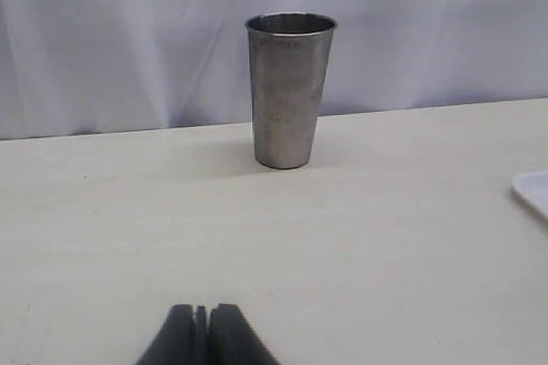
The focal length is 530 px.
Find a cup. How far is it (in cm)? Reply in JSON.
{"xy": [288, 88], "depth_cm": 51.5}
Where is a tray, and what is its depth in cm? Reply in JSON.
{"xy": [543, 193], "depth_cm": 51.5}
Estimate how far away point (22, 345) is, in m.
0.368
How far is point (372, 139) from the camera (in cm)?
63.3
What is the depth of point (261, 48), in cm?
50.1
